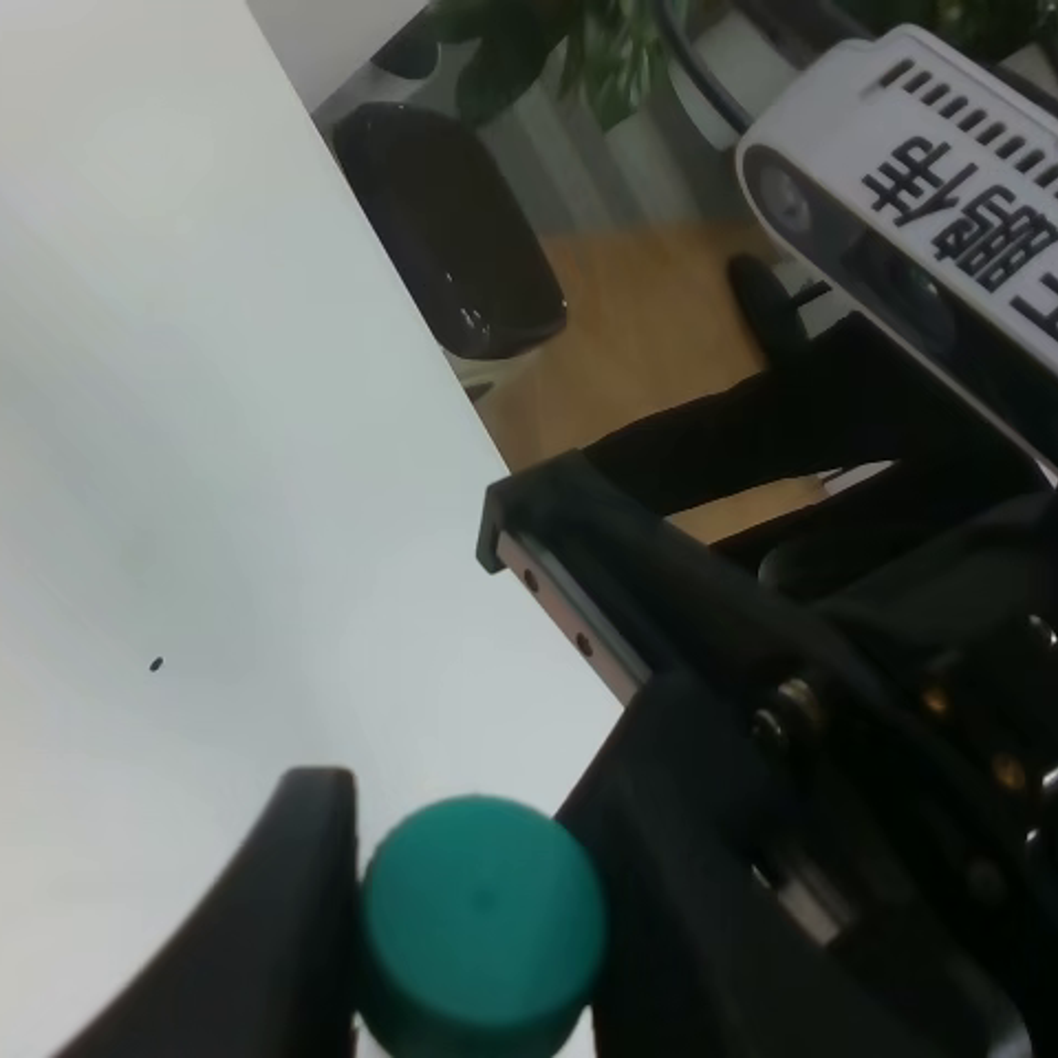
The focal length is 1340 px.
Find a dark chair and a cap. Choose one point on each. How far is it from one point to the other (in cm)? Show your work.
Dark chair: at (459, 234), depth ≈ 119.5 cm
Cap: at (483, 926), depth ≈ 10.1 cm
Gap across the image ≈ 28.7 cm
Depth gap = 119.5 − 10.1 = 109.4 cm
Straight-line distance = √(gap across the image² + depth gap²) = √(28.7² + 109.4²) = 113.1 cm
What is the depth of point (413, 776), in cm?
55.1
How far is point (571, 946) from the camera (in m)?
0.101
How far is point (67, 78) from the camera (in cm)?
59.5
